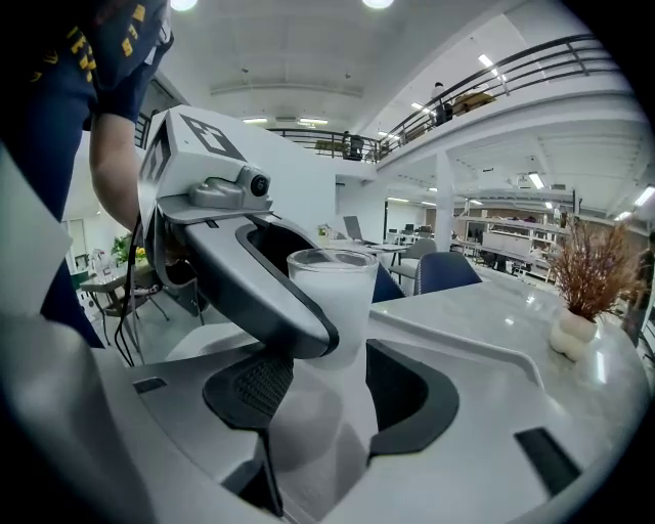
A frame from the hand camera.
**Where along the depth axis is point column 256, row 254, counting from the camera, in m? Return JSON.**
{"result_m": 0.10}

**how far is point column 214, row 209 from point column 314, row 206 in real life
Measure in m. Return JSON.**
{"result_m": 2.83}

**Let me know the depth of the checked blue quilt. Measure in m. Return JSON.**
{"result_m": null}

